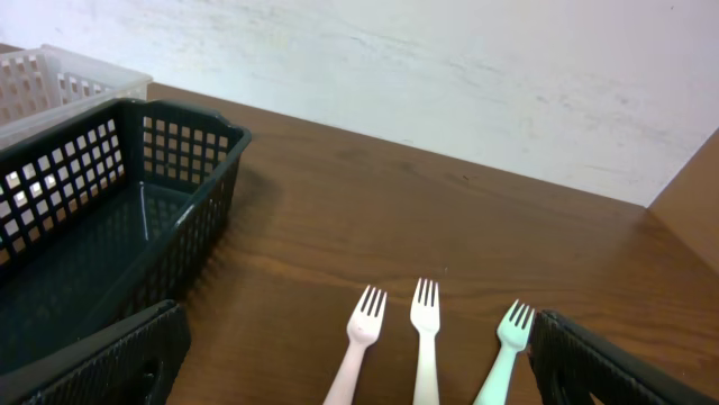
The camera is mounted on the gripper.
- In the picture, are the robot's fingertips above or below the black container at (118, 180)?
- Below
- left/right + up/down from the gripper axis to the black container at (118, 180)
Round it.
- Left 0.22 m, down 0.05 m
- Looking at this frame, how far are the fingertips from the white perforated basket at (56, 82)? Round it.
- Approx. 0.44 m
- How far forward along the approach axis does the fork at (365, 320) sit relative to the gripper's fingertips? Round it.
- Approx. 0.16 m
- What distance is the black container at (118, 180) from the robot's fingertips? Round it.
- Approx. 0.34 m
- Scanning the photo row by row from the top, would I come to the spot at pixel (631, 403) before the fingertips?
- No
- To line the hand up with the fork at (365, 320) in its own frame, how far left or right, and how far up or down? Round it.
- Right 0.01 m, down 0.14 m
